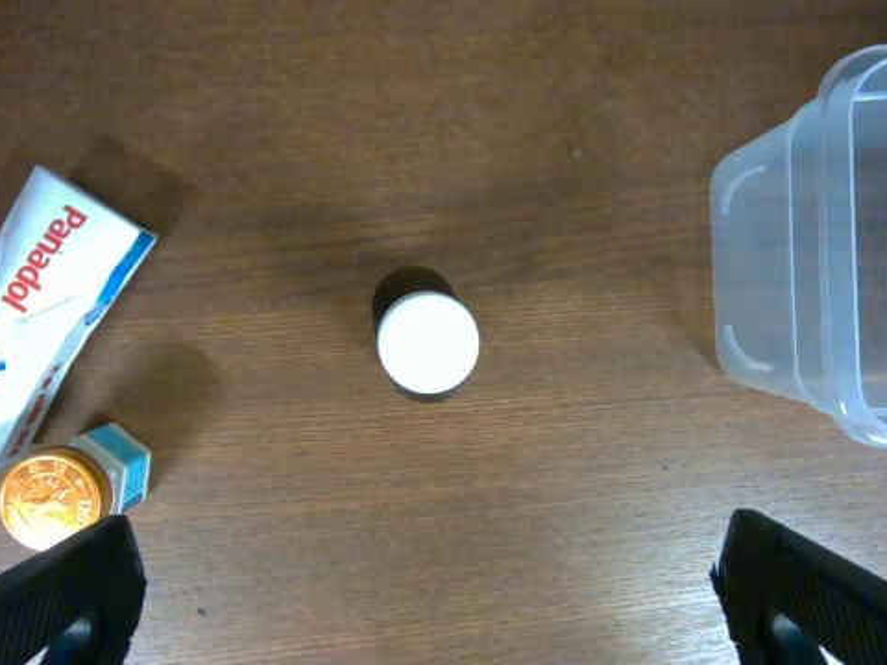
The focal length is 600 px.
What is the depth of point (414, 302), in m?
0.174
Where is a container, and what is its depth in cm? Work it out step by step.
Pixel: (854, 316)
Endpoints: (868, 48), (868, 442)
Size in the image = 442 − 48 = 394 px
Physical size ≈ 13.0 cm
Depth = focal length × physical size / size in the image = 600 × 13.0 / 394 = 19.8 cm
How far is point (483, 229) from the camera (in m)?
0.287
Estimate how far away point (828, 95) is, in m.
0.198
